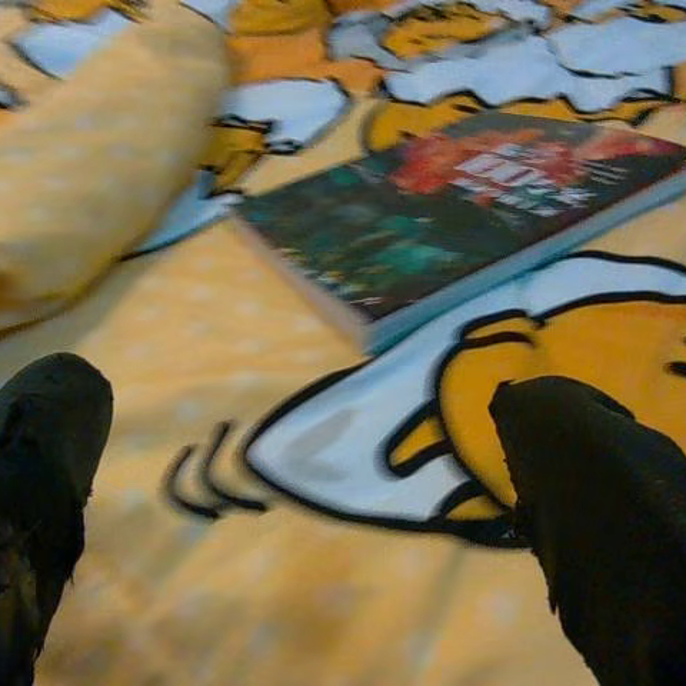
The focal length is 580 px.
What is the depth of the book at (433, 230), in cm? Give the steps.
Actual size ≈ 20.5 cm
Edges: (292, 282), (674, 143)
Size in pixels = √((674 − 292)² + (282 − 143)²) = 407 px
Depth = focal length × actual size / size in pixels = 580 × 20.5 / 407 = 29.2 cm
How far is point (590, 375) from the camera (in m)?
0.22
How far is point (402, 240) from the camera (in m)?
0.28
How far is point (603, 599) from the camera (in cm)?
7.2
